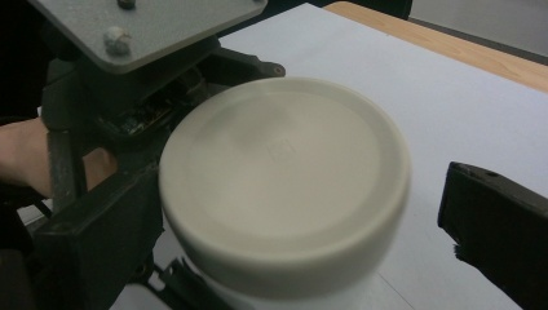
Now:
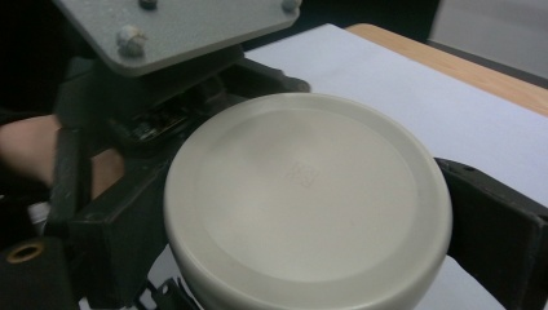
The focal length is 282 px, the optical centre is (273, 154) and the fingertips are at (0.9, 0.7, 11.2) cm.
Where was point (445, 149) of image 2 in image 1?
[421, 117]
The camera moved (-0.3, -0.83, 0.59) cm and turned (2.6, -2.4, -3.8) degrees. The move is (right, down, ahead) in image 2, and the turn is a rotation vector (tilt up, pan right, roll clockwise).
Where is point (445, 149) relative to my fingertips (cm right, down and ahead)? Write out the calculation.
In image 1: (421, 117)
Lens distortion: small
Corrected for the turn = (421, 117) rotated by (-2.6, 2.4, 3.8) degrees = (438, 140)
Parallax in y = 140 - 149 = -9 px, too small to triangulate
Depth: about 30.4 cm
Right of the camera: about 18.7 cm
Down from the camera: about -0.6 cm
From the fingertips = (right, down, depth) - fingertips = (18.7, -0.6, 30.4) - (0.9, 0.7, 11.2) = (17.8, -1.3, 19.2) cm
Is that point where the fingertips would close? no
